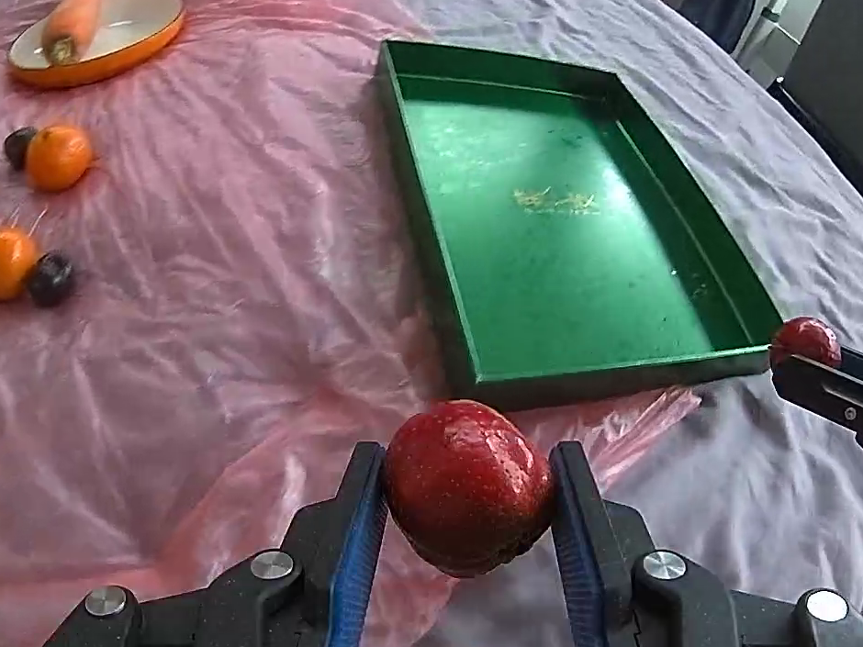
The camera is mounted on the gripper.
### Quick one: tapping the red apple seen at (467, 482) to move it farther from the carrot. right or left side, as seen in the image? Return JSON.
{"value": "left"}

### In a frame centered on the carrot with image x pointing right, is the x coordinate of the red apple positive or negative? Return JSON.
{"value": "positive"}

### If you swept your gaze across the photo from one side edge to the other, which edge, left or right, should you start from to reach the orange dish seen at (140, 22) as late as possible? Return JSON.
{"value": "right"}

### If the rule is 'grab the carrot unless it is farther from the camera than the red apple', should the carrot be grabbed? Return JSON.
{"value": "no"}

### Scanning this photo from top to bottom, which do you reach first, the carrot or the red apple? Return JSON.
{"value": "the carrot"}

